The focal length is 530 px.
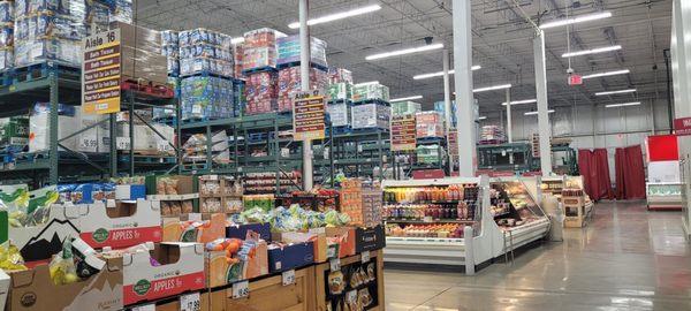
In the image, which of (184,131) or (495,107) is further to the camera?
(495,107)

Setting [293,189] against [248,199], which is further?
[293,189]

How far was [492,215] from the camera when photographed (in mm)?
8523

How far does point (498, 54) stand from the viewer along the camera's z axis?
922 inches

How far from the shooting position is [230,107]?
9.64 meters

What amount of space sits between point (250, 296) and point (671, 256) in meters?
8.62

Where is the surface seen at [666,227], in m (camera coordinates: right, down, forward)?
(8.22, 1.84, 13.66)

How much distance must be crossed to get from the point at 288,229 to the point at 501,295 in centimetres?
351

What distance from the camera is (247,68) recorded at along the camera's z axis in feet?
32.9

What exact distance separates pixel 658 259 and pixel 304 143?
645cm

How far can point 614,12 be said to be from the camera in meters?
17.6

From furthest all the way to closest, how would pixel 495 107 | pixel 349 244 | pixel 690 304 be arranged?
pixel 495 107 → pixel 690 304 → pixel 349 244

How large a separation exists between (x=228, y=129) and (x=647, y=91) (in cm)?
3041

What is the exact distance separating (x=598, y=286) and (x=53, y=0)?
7.35m

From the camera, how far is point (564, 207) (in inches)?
601

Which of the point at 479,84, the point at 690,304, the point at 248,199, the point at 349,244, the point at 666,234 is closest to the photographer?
the point at 349,244

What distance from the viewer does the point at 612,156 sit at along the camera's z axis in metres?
34.0

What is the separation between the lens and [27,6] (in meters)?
6.04

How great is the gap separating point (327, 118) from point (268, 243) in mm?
7049

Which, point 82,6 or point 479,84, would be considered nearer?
point 82,6

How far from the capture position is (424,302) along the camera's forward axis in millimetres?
6055

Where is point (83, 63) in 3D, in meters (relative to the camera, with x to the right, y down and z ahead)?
(-2.90, -1.02, 5.91)

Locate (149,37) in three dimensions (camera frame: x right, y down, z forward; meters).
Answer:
(-2.46, -1.48, 6.68)
